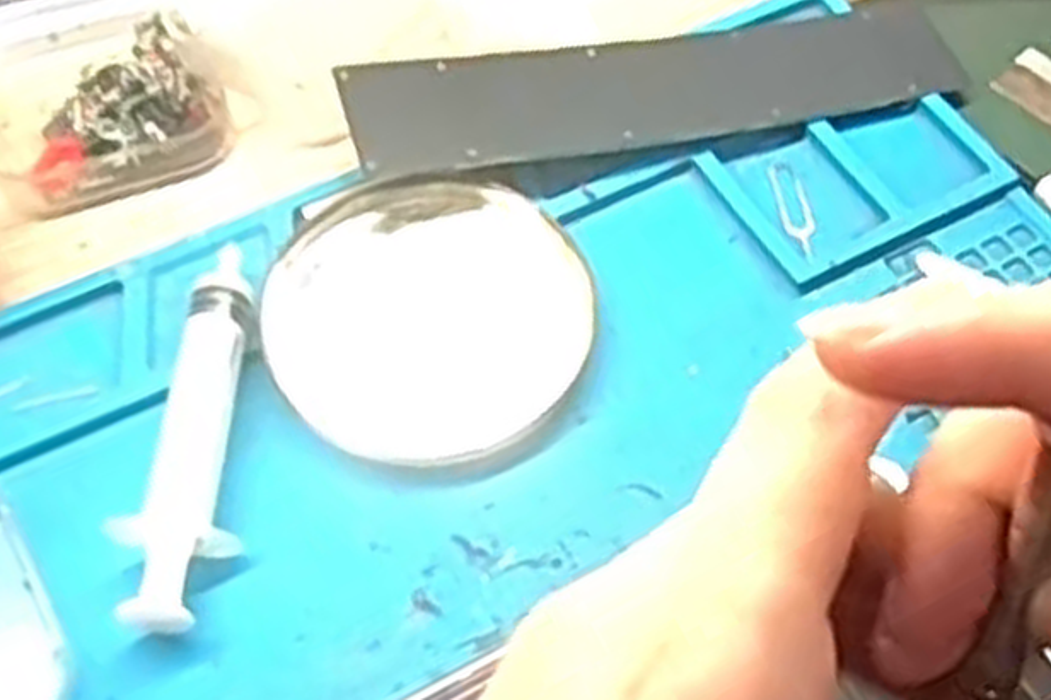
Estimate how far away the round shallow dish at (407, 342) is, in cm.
31.6
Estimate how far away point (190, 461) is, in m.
0.287
